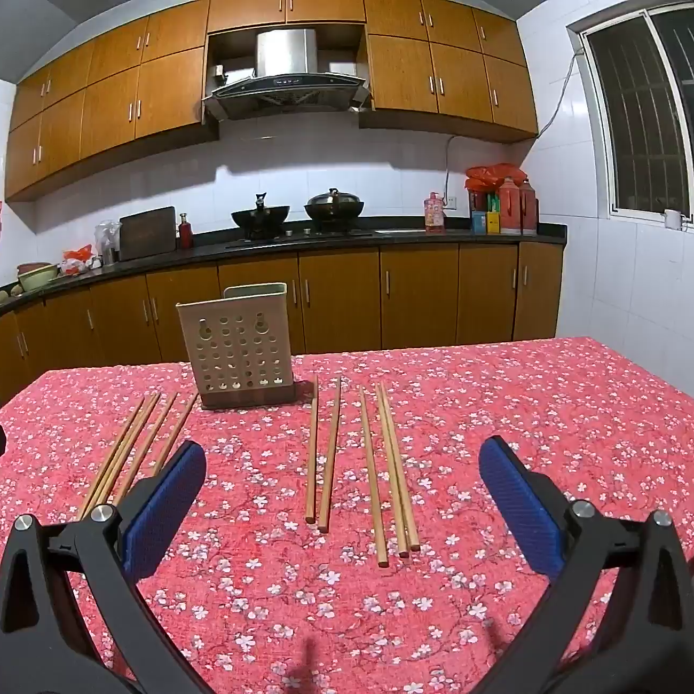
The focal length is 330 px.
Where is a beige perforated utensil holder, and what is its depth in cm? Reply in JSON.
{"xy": [235, 336], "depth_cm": 37.1}
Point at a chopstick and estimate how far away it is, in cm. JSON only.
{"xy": [365, 425], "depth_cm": 35.3}
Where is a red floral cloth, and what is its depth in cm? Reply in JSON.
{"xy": [270, 606], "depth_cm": 16.2}
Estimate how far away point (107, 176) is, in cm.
158.5
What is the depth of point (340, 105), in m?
1.595
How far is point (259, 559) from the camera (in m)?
0.199
